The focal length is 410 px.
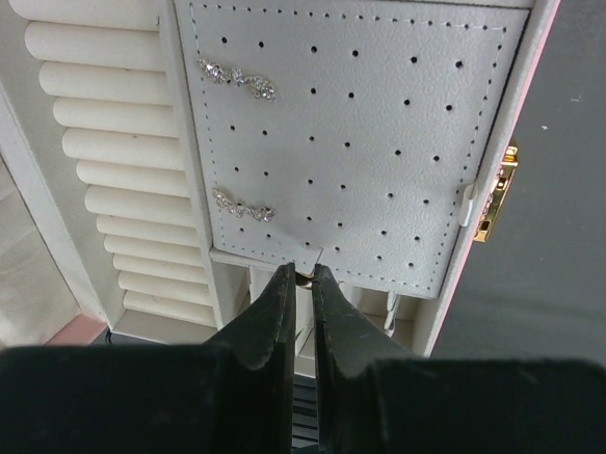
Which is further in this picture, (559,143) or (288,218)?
(559,143)

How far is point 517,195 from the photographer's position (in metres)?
0.211

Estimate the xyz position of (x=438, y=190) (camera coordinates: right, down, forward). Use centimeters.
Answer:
(4.4, -1.2, 13.2)

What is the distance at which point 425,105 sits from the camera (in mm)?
117

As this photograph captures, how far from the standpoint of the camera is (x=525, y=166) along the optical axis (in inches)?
7.88

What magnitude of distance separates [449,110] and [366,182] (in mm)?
35

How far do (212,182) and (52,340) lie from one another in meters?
0.141

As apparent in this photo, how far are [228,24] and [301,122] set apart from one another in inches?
1.41

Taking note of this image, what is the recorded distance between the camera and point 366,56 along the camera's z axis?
11.3 centimetres

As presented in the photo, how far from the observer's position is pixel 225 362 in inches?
1.34

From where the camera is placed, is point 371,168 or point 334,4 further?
point 371,168

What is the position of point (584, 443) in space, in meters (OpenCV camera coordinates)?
(0.020, 0.016, 0.029)

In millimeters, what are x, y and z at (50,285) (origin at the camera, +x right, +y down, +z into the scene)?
(-129, 30, 205)

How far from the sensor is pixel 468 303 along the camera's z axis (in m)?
0.266

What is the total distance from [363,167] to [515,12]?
5.9cm

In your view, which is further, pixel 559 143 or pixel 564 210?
pixel 564 210

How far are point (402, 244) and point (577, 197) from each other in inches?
4.69

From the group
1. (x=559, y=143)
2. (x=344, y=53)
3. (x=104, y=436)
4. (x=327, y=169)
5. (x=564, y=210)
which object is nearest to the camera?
(x=104, y=436)

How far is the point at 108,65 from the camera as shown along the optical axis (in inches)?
5.62

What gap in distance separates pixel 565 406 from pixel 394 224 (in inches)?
4.54

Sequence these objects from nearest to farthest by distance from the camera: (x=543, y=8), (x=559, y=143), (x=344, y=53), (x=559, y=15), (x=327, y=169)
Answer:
(x=543, y=8) < (x=344, y=53) < (x=327, y=169) < (x=559, y=15) < (x=559, y=143)

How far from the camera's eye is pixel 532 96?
0.589ft

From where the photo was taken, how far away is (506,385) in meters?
0.032
